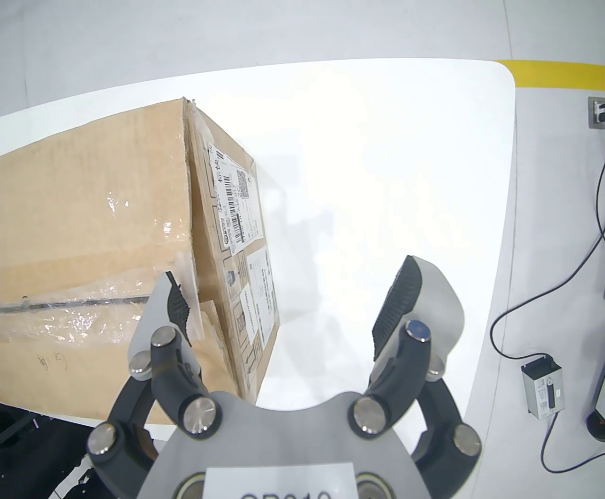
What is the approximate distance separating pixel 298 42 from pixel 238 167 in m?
0.877

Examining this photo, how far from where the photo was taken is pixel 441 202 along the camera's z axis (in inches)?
11.24

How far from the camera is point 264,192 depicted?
30.2cm

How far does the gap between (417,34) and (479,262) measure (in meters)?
0.925

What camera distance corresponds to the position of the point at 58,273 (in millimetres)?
165

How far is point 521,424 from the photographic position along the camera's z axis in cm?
93.3

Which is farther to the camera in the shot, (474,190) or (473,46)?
(473,46)

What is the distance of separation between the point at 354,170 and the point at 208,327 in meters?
0.243

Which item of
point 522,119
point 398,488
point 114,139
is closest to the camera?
point 398,488

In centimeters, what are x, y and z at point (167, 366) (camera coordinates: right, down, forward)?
(-4.0, 3.6, 7.2)

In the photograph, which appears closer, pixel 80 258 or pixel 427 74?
pixel 80 258

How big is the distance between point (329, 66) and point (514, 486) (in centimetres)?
192.2

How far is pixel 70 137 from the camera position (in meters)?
0.148

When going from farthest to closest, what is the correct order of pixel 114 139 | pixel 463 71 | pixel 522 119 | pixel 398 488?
pixel 522 119 > pixel 463 71 > pixel 114 139 > pixel 398 488

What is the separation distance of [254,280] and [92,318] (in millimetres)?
131

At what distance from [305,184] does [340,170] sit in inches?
1.88

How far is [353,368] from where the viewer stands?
0.341 m

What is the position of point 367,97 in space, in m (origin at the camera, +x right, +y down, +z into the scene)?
(0.090, -0.190, 0.269)

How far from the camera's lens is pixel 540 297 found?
0.823 metres

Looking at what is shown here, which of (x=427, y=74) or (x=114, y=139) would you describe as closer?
(x=114, y=139)

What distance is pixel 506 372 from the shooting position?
2.946 ft

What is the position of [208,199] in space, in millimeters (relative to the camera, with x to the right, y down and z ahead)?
(-57, -35, 154)

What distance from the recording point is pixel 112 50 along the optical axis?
33.02 inches
